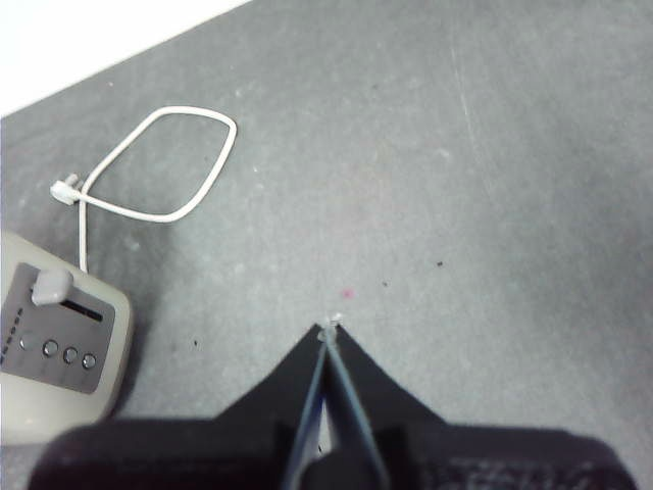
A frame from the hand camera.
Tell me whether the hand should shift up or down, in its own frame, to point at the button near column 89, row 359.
down

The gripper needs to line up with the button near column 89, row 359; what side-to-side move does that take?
209mm to the left

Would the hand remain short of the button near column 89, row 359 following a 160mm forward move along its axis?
yep

